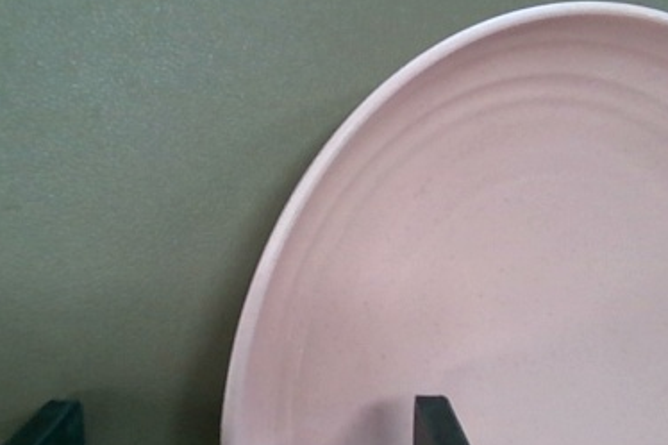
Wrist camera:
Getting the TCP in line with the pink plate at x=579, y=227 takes 8.9 centimetres to the right and 4.2 centimetres up.
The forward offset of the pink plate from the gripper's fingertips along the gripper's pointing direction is 2.7 centimetres.
